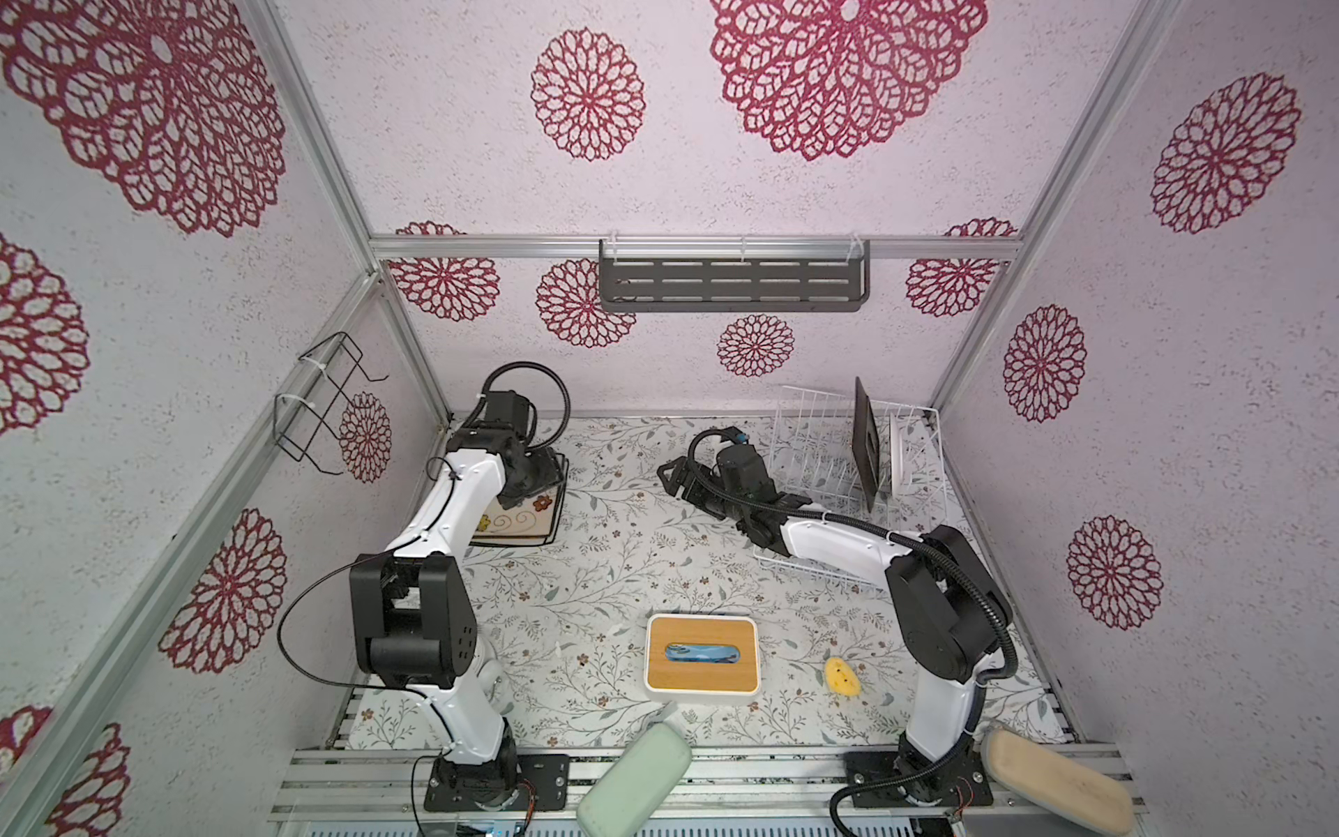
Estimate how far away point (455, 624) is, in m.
0.480
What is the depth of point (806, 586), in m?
0.962
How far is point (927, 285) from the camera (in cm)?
103.5
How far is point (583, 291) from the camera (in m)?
1.031
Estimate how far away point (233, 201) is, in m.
0.664
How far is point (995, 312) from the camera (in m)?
1.035
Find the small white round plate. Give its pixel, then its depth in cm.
(897, 451), 99.0 cm
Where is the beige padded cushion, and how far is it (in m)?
(1026, 768), 0.748 m
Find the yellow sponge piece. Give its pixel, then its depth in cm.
(840, 676), 83.3 cm
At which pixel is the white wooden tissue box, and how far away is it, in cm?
(685, 655), 85.9 cm
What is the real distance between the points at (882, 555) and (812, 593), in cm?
43.5
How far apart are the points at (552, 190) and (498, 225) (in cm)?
12.2
